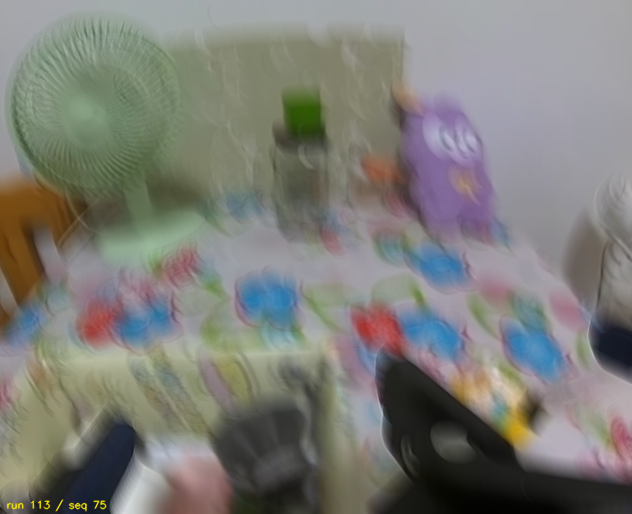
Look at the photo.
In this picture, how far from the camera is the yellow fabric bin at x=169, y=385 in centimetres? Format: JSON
{"answer_cm": 22.5}
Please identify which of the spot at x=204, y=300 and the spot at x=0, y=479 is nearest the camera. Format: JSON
{"answer": "spot at x=0, y=479"}
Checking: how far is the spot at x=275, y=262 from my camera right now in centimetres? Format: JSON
{"answer_cm": 50.1}
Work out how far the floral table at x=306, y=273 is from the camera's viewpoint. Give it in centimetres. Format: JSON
{"answer_cm": 47.6}
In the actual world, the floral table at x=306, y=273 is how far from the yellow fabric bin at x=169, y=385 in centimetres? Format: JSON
{"answer_cm": 26.9}
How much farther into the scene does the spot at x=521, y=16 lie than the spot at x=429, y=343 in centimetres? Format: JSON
{"answer_cm": 18.8}
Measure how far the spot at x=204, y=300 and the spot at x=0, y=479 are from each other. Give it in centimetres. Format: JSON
{"answer_cm": 30.3}
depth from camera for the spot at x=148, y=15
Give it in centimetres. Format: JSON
{"answer_cm": 51.0}
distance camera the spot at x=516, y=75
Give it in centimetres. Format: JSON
{"answer_cm": 61.6}
